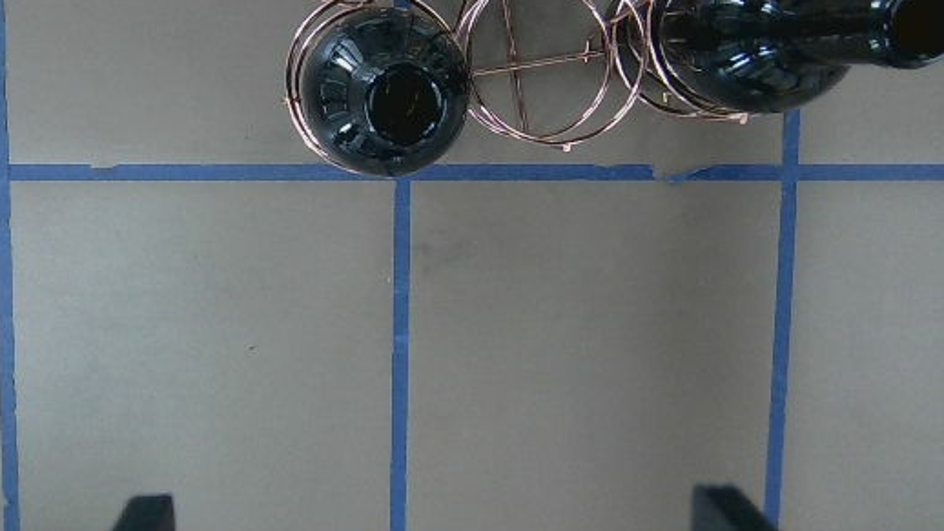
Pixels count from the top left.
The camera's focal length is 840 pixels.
> How far apart are the fingertips and the bottle at pixel (759, 31) in m? Return JSON.
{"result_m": 0.258}
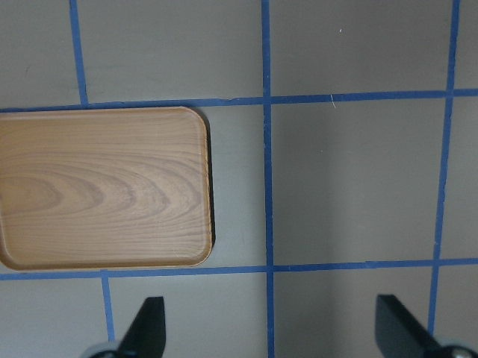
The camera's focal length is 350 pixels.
> How far apart are the fingertips and the tray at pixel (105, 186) in m? Return JSON.
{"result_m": 0.377}
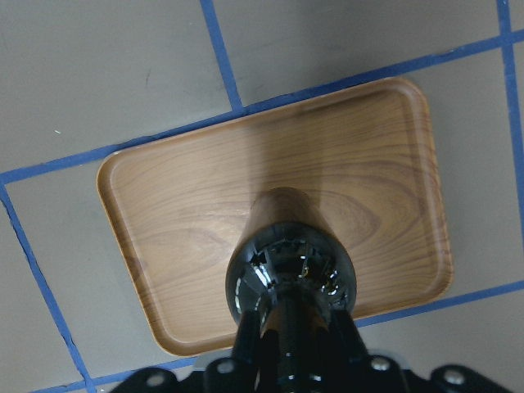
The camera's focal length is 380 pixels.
> How far apart are the fingertips and the tray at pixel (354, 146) in m? Return JSON.
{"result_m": 0.226}
